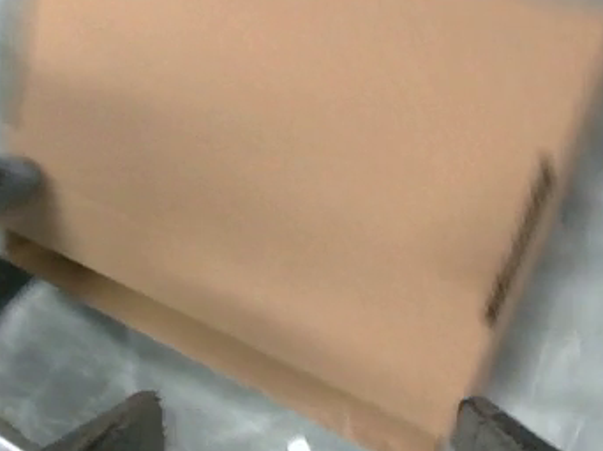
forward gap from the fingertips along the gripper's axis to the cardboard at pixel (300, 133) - 3.9 inches
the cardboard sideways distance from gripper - 0.3 inches to the left
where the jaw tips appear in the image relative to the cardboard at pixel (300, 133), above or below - below
